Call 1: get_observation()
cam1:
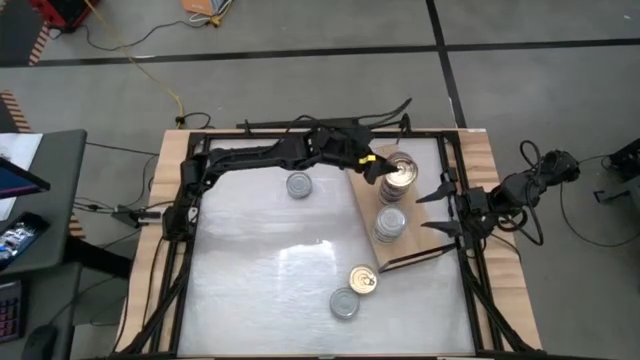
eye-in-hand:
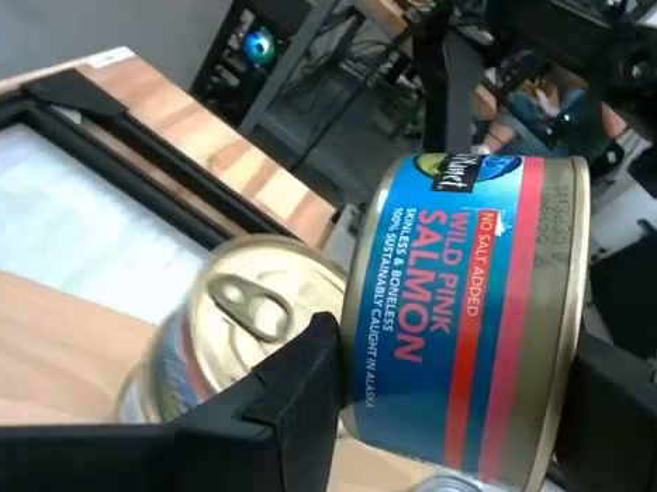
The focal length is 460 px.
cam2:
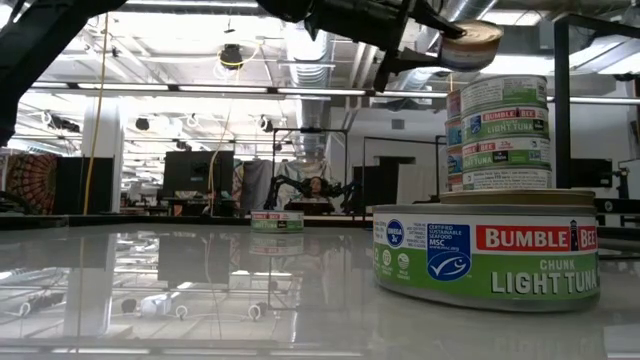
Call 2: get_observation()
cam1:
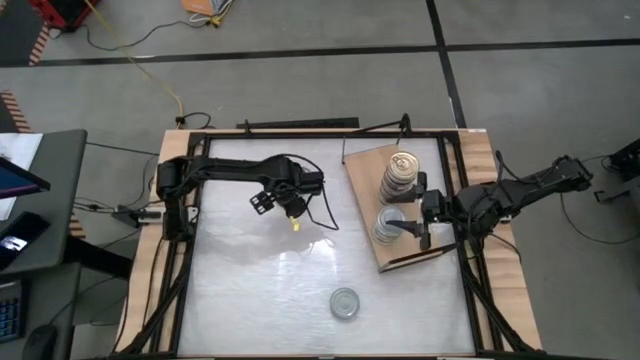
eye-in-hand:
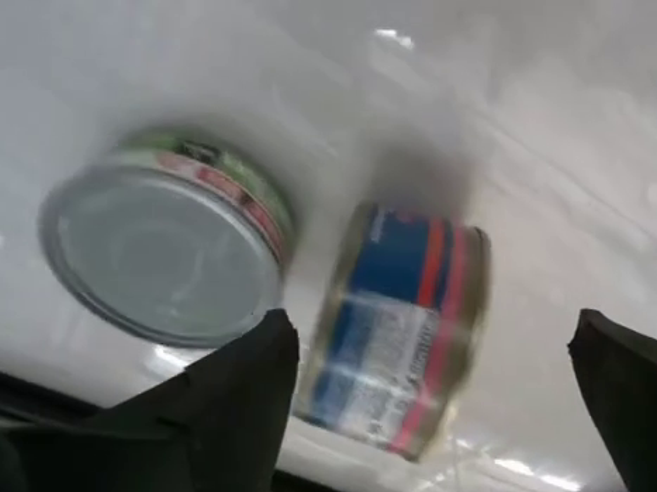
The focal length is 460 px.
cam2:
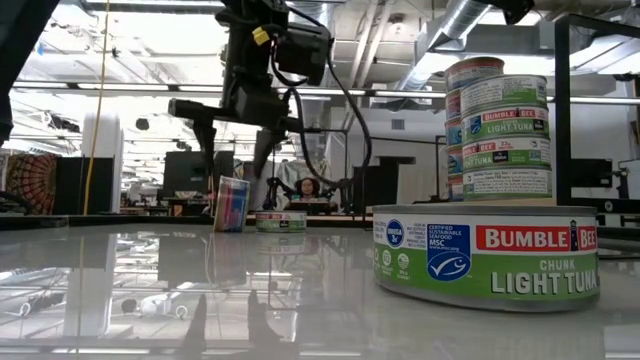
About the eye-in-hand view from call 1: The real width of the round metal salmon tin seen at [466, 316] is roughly 4.3 centimeters.
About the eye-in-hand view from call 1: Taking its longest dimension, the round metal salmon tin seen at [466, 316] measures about 6.5 centimeters.
